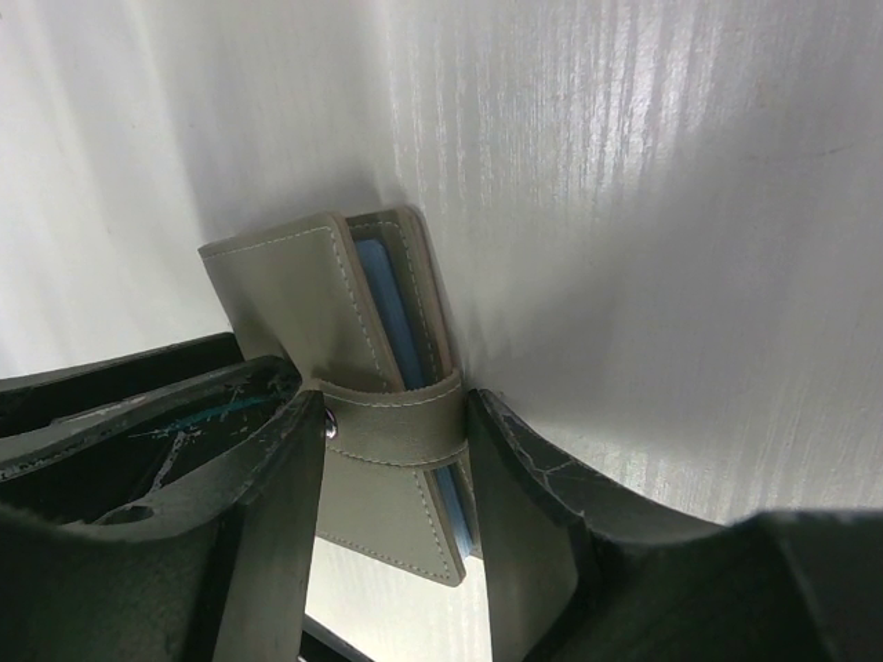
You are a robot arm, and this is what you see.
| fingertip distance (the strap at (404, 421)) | 11 millimeters. |
